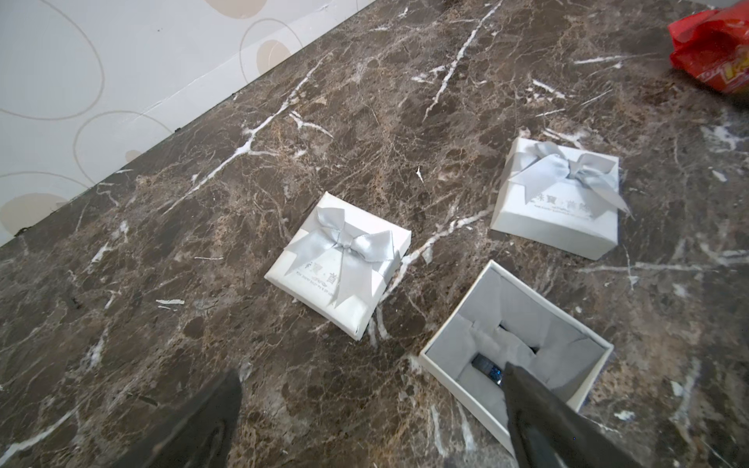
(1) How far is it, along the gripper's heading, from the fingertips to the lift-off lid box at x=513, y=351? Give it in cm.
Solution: 4.2 centimetres
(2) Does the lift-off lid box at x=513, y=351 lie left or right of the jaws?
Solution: right
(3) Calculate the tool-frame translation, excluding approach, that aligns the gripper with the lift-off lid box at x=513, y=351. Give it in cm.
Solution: 8.1 centimetres right, 3.6 centimetres down
